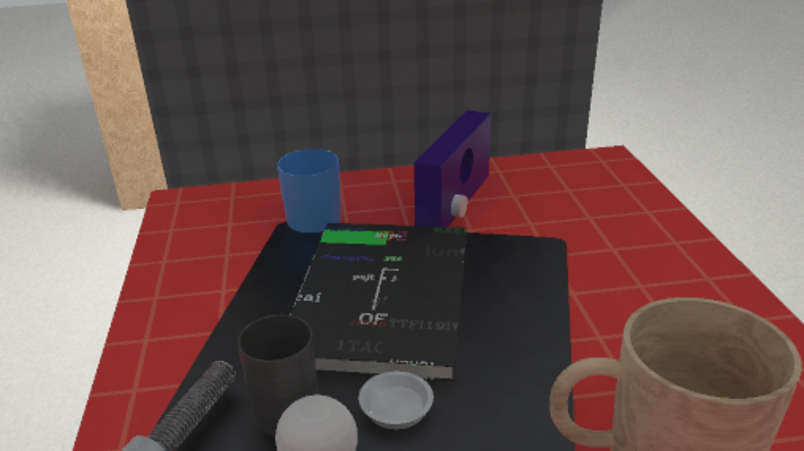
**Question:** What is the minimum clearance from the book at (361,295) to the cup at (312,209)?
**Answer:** About 0.9 cm

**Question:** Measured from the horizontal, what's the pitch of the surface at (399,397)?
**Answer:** About 0°

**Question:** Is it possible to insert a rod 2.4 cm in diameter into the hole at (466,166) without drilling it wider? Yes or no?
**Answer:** Yes

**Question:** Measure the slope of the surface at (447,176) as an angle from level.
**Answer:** About 90°

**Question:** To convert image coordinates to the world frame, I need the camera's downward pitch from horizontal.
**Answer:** About 30°

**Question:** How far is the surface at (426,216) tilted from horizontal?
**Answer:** About 90°

